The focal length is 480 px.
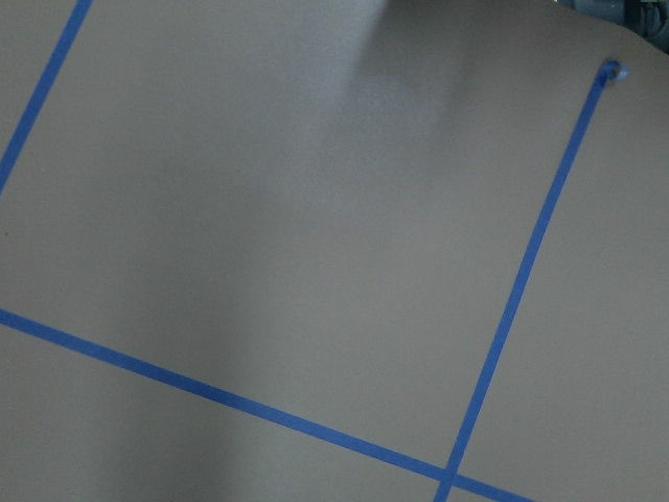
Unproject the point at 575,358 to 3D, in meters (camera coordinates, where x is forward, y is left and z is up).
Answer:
(0.399, -0.198, -0.090)

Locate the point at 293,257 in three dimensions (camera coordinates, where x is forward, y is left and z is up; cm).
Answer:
(37.6, 3.3, -0.6)

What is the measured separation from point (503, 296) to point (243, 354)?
213mm

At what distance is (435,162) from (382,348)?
15.5 cm

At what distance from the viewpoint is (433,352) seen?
38.5 centimetres

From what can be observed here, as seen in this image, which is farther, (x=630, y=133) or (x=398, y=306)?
(x=630, y=133)

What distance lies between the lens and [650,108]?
415 mm

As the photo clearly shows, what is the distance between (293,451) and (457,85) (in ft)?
1.046

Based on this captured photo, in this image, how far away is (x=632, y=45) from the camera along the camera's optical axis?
0.415 metres

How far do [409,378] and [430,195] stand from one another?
0.482 feet

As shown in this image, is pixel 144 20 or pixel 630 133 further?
pixel 630 133

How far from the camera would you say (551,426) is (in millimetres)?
394

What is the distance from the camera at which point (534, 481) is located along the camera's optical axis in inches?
15.39

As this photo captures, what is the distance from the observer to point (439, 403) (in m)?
0.385

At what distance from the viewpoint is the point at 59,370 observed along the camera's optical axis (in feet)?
1.159

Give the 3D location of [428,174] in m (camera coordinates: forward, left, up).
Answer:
(0.390, -0.075, 0.061)

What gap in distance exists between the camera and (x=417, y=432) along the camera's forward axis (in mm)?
382

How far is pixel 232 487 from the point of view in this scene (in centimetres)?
36.4

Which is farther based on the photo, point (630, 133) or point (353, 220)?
point (630, 133)

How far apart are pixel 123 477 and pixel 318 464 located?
0.144m

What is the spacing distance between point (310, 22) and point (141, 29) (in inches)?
5.12
